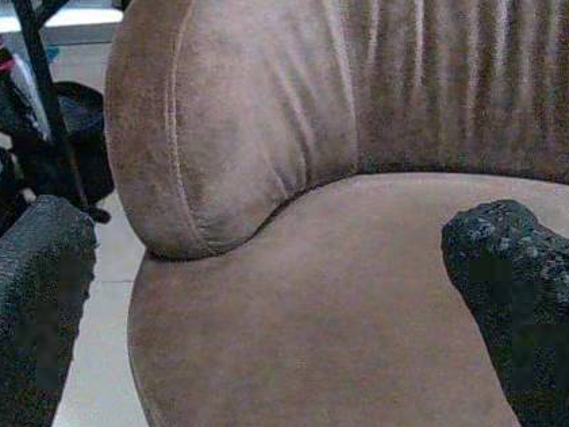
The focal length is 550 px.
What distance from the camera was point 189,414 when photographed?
505mm

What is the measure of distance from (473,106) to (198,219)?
38.1 centimetres

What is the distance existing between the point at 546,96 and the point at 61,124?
2.901 feet

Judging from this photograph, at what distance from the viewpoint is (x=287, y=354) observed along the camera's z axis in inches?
20.43

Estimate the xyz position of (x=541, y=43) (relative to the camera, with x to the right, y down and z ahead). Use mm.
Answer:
(302, -202, 677)

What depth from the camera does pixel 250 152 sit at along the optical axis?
62.0 centimetres

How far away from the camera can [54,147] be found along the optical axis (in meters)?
1.163

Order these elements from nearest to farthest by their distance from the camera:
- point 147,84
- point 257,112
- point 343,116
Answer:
point 147,84, point 257,112, point 343,116

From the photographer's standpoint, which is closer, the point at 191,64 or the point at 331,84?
the point at 191,64

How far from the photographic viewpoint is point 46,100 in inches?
41.46

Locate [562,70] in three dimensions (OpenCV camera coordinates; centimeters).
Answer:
(32.9, -17.0, 68.3)

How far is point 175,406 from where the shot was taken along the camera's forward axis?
0.515 m

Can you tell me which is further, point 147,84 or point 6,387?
point 147,84

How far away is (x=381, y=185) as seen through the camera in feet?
2.455

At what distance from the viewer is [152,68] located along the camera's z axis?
0.541 meters

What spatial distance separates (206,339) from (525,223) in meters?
0.486

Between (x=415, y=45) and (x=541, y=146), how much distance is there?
8.18 inches

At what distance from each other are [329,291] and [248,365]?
11.6cm

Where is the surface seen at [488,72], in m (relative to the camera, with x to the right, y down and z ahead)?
(0.248, -0.173, 0.695)

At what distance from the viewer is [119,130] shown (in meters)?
0.548

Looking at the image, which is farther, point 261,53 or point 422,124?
point 422,124

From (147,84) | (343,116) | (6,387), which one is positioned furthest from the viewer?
(343,116)

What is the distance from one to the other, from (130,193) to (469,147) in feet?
1.462
